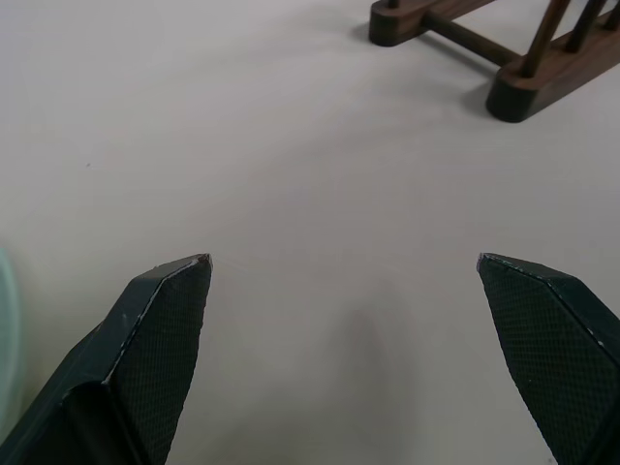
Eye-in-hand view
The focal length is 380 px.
Q: Find out if the rack at pixel (523, 77) is farther than 20 inches from the camera
Return JSON.
A: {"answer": false}
Q: Measure the straight-line distance from the rack at pixel (523, 77) to the spot at (351, 356). Measure in inches. Return JSON.
A: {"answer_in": 6.3}
Q: Estimate depth: the spot at (351, 356). Measure in inches. Return JSON.
A: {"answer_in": 4.9}
Q: Tell me: the spot at (540, 308) or the spot at (287, 306), which is nearer the camera? Return JSON.
A: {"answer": "spot at (540, 308)"}
Q: How far back from the lens is the spot at (416, 149) in inches? Return JSON.
A: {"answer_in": 7.3}
